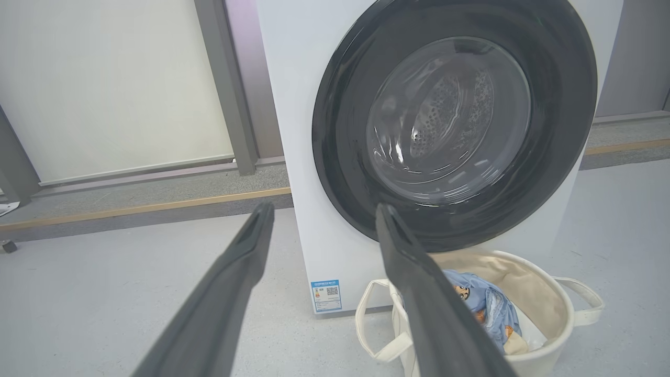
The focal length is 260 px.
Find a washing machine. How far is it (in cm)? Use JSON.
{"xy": [436, 92], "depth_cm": 45.9}
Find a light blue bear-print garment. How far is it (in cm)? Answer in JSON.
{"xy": [487, 299], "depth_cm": 45.3}
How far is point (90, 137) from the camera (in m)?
1.195
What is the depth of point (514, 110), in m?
0.459
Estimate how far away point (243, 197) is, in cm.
112.9
